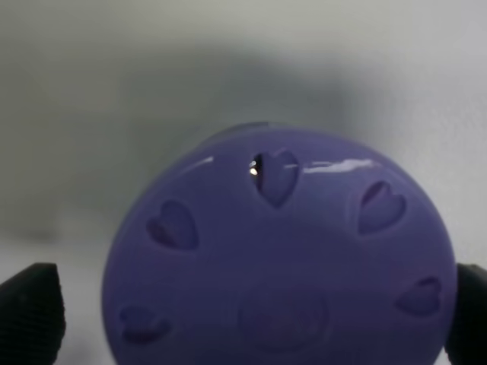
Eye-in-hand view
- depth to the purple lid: 90 millimeters
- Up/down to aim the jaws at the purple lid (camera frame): Up
